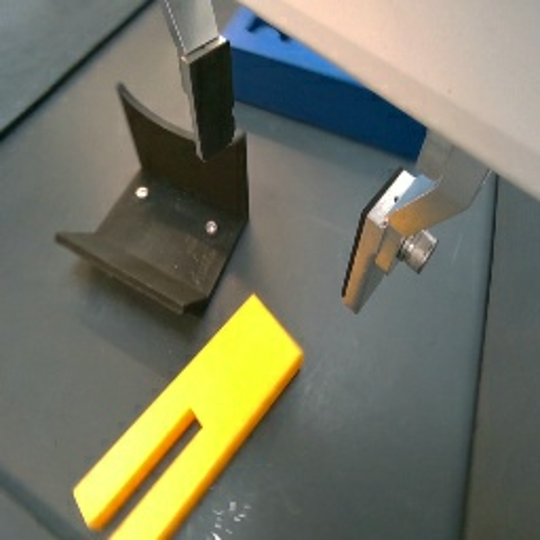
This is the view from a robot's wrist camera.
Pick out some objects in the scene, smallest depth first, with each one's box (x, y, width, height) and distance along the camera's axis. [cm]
yellow forked block: [74, 295, 228, 245], 22.2 cm
black plastic bracket: [57, 86, 192, 226], 29.4 cm
blue plastic block: [224, 8, 202, 150], 34.5 cm

